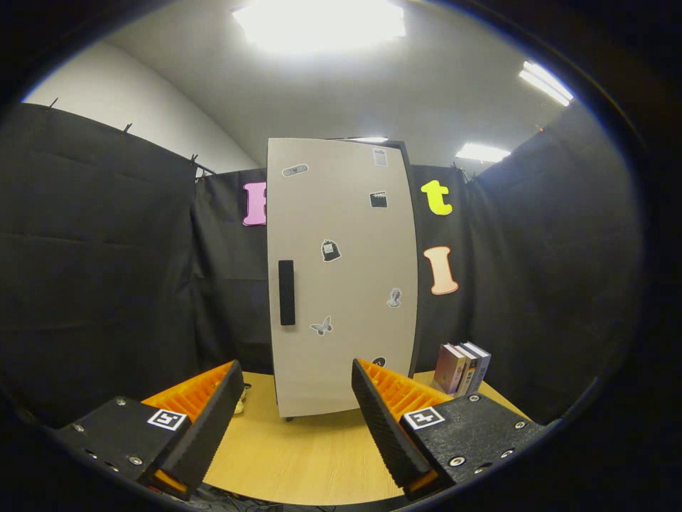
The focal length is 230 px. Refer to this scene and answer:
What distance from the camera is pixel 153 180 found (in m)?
0.853

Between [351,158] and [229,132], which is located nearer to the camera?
[351,158]

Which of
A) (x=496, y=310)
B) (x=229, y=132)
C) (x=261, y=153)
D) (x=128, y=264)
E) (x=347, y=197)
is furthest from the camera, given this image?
(x=261, y=153)

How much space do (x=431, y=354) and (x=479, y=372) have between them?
2.388 ft

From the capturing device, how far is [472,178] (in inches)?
55.36

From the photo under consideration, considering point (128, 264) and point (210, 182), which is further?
point (210, 182)

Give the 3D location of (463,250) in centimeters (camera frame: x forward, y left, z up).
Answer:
(136.8, -80.2, 4.7)

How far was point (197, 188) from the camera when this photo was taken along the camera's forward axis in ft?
3.907

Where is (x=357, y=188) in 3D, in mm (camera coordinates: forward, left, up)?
(499, -41, 170)

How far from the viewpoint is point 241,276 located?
1.079 metres

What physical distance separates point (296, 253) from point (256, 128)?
2.656 m

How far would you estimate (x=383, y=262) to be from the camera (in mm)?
502

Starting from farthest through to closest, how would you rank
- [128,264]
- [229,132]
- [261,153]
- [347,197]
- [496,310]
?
[261,153]
[229,132]
[496,310]
[128,264]
[347,197]

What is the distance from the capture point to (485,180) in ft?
4.175

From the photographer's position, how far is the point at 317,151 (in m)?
0.485

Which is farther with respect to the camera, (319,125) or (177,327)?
(319,125)

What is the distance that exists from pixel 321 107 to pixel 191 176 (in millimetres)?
1679

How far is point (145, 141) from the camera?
0.766 meters

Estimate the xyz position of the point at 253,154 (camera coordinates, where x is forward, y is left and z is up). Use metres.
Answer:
(2.809, 1.149, 1.648)

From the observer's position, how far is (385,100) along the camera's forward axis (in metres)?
1.862

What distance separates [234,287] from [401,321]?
0.856 metres

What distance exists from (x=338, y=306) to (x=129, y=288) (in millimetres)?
884

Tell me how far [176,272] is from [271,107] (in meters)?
2.148
